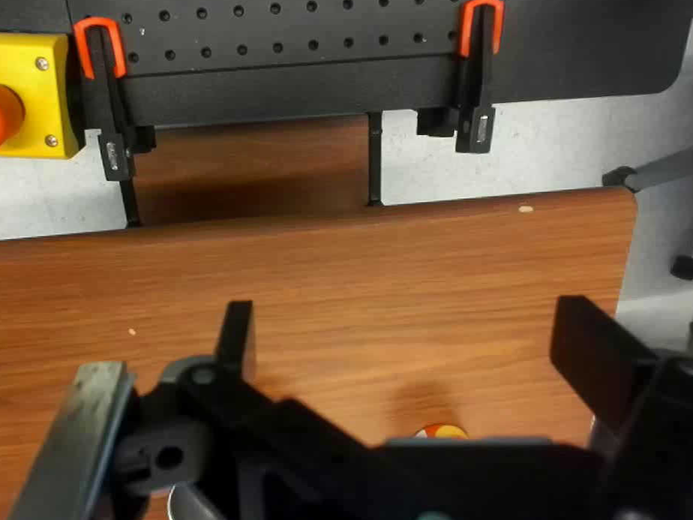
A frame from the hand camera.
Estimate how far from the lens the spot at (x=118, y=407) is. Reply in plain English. From the viewpoint of this photo, the spot at (x=118, y=407) is 3.9 inches away.
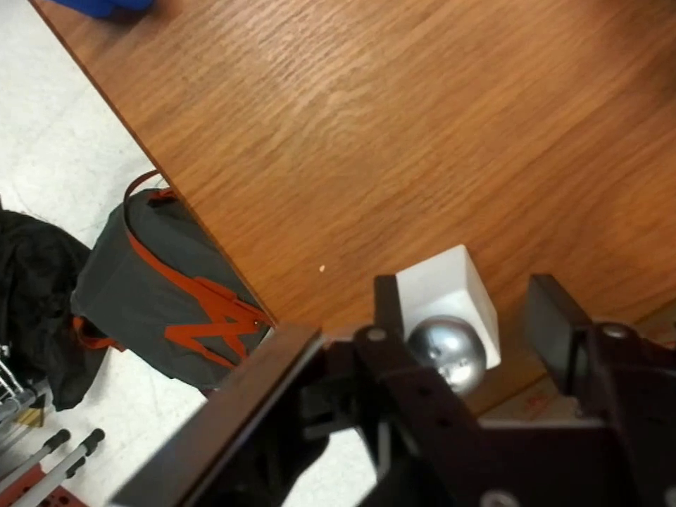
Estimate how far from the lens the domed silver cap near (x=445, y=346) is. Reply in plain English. From the viewpoint of this photo, the domed silver cap near (x=445, y=346) is 6.7 inches away.
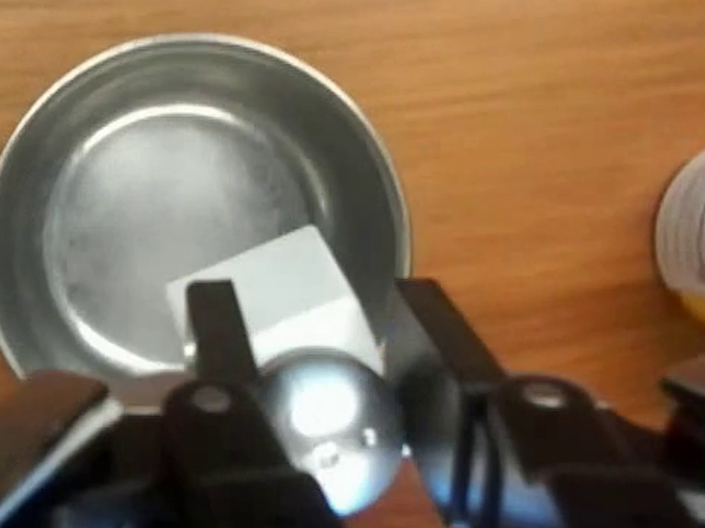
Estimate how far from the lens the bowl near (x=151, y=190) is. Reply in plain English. From the viewpoint of this photo, the bowl near (x=151, y=190) is 12.9 inches away.
